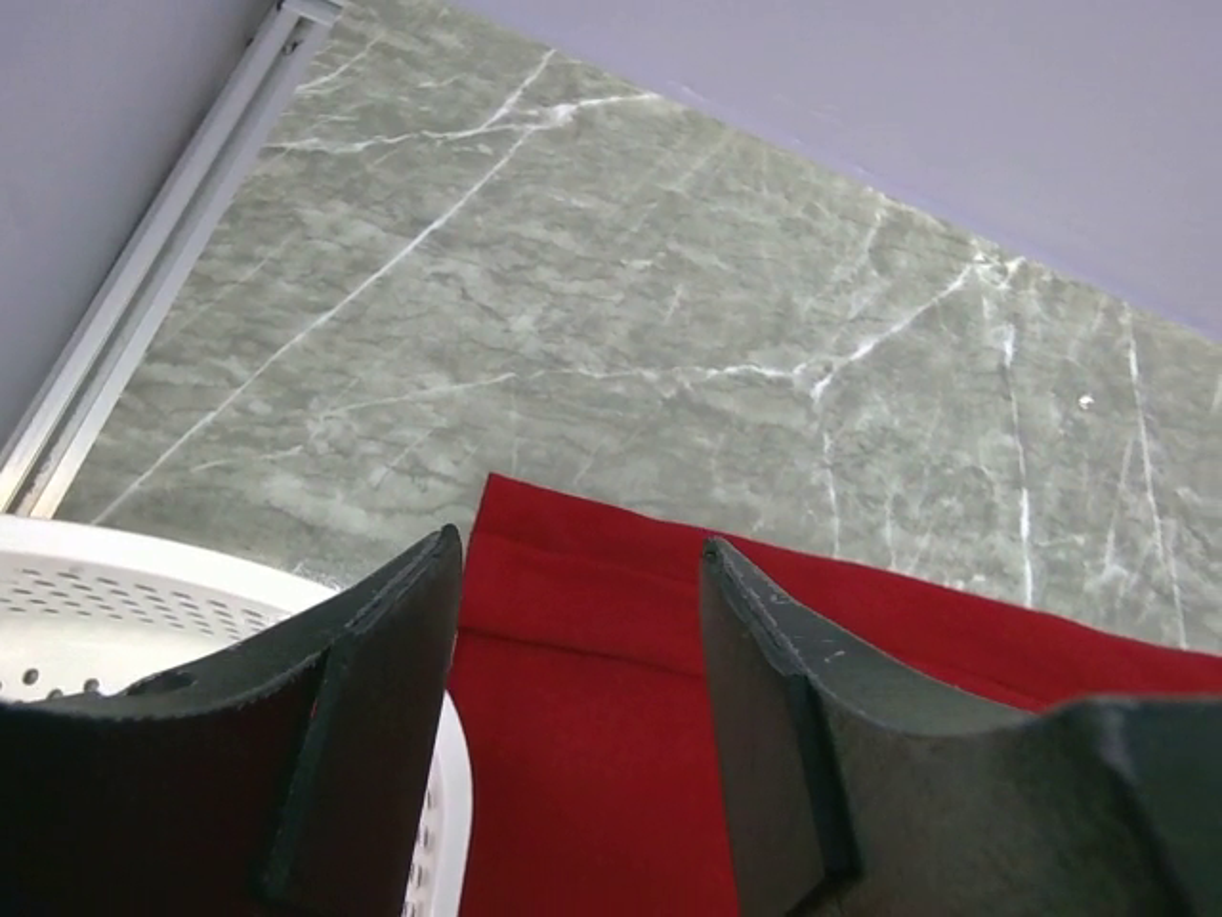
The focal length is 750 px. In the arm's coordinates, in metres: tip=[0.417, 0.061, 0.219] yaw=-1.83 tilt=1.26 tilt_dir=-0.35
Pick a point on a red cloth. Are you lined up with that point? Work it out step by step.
Red cloth: at (579, 682)
Spot straight below the gripper: (475, 657)
Error right in the picture ≈ 0.047 m
Error up in the picture ≈ -0.009 m
Picture right, in the arm's axes = (cos(yaw), sin(yaw)) = (cos(-1.83), sin(-1.83)) = (-0.256, -0.967)
Picture up, in the arm's axes = (-sin(yaw), cos(yaw)) = (0.967, -0.256)
Move = error right × picture right + error up × picture up = 0.047 × (-0.256, -0.967) + (-0.009) × (0.967, -0.256) = (-0.021, -0.043) m
Goal = tip + move = (0.417, 0.061) + (-0.021, -0.043) = (0.396, 0.018) m
Distance to move = √((-0.021)² + (-0.043)²) = 0.048 m
Lined up (within 0.02 m)? 0.048 ≥ 0.02, so no
